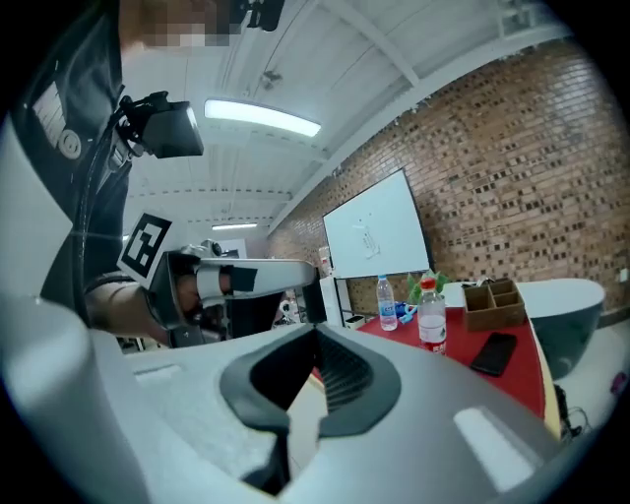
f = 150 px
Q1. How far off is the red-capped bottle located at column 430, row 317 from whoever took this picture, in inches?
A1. 10.2 in

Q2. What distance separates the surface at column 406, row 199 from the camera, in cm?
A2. 112.9 cm

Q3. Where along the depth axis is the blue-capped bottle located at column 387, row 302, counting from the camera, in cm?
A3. 52.3 cm

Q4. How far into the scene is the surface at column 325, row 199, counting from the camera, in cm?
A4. 246.7 cm

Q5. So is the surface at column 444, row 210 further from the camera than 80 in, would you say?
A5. no

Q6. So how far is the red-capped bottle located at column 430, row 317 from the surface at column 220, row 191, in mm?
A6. 3621 mm

